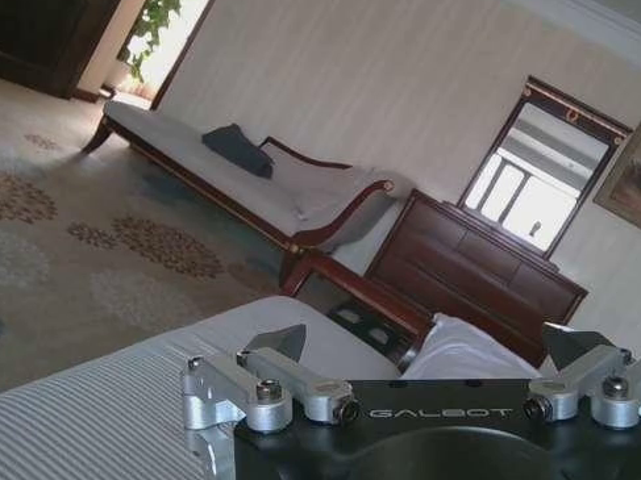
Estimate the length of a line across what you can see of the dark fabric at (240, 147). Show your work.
Real size ≈ 44.2 cm
Edge pixels: (213, 130), (271, 166)
Size in the image = √((271 - 213)² + (166 - 130)²) = 68 px
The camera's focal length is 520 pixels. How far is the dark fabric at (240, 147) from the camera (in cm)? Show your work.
Distance from the camera = focal length · real size / size in the image = 520 · 44.2 / 68 = 338.0 cm
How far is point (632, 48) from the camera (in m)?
3.27
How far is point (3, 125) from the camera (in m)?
2.82
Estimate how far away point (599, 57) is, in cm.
330.6
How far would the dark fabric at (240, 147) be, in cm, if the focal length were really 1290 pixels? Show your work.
Distance from the camera = focal length · real size / size in the image = 1290 · 44.2 / 68 = 838.5 cm
